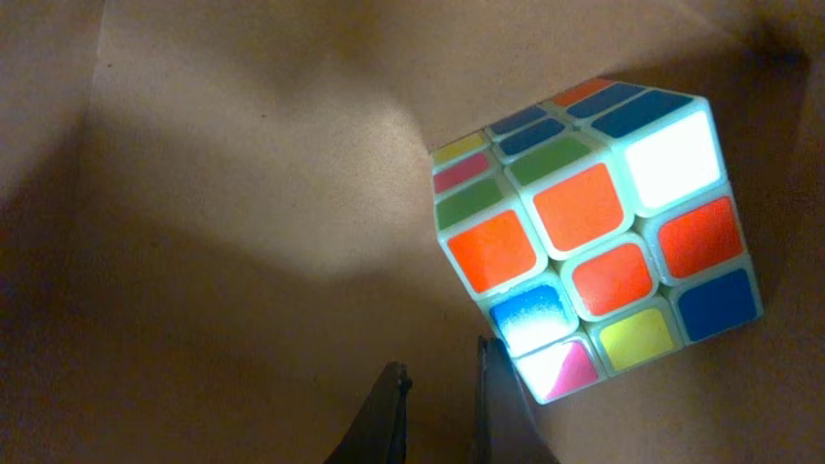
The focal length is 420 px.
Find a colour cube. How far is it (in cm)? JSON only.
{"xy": [591, 237], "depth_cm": 8.8}
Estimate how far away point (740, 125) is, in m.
0.127
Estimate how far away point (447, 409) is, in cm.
18.5
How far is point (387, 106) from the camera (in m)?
0.131
